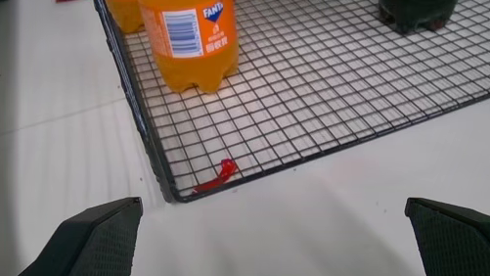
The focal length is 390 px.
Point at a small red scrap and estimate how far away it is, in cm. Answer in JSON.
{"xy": [228, 168], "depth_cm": 23.3}
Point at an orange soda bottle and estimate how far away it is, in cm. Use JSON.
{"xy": [188, 15], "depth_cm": 24.3}
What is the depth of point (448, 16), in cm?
30.7
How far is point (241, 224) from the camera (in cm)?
20.4
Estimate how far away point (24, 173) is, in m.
0.248
